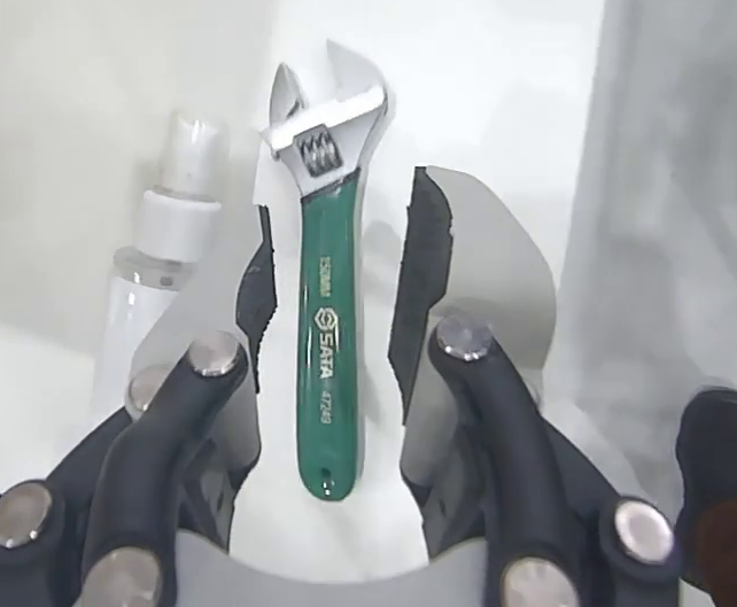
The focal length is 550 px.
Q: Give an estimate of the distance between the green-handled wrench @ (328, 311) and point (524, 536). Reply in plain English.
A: ~125 mm
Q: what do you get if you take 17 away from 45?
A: 45 minus 17 is 28.
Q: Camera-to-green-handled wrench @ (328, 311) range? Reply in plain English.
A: The green-handled wrench @ (328, 311) sits about 186 mm away.
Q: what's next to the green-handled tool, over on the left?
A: a white bottle is to the left of the green-handled wrench.
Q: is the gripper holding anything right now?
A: no, its jaws are open
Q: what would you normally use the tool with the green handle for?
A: turning nuts and bolts
